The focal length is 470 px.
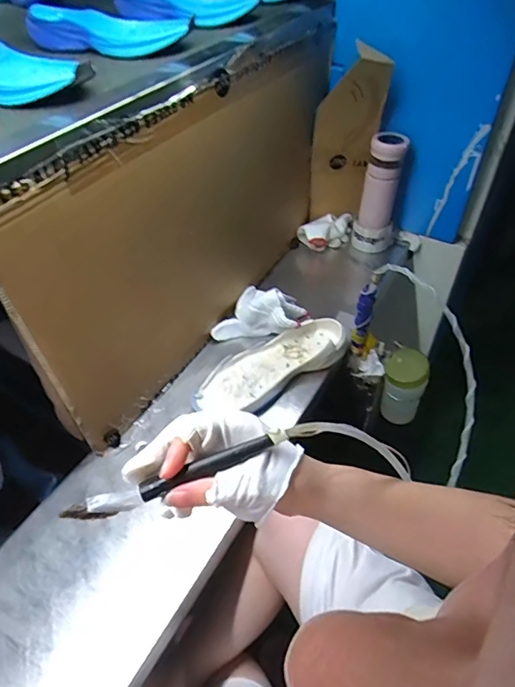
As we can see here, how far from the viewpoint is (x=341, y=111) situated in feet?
2.916

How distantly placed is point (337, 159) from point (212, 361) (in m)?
0.501

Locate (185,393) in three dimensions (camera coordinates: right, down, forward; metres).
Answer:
(-0.115, 0.080, 0.749)

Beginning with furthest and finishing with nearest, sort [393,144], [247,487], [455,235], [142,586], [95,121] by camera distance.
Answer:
[455,235] > [393,144] > [142,586] > [95,121] > [247,487]

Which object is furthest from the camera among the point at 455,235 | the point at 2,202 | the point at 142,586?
the point at 455,235

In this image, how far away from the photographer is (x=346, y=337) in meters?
0.803

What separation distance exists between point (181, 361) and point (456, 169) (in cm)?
66.1

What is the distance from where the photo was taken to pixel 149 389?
0.734 m

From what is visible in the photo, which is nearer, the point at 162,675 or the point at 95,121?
the point at 95,121

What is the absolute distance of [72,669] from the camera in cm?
51.3

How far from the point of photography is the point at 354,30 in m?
0.891

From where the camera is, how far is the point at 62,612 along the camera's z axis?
0.545 meters

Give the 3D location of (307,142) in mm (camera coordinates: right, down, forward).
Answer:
(100, -404, 946)

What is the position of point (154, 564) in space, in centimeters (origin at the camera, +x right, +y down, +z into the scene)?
(-12.7, 27.2, 57.9)

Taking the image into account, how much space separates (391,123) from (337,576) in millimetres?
867

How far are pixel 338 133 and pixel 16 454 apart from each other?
0.816 m

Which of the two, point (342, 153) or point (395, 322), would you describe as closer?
point (342, 153)

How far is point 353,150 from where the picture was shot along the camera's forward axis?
3.077 ft

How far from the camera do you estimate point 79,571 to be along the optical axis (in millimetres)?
575

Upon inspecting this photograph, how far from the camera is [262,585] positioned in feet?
2.143

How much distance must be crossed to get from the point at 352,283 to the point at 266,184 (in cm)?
31.7

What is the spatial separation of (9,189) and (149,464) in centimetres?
28.5
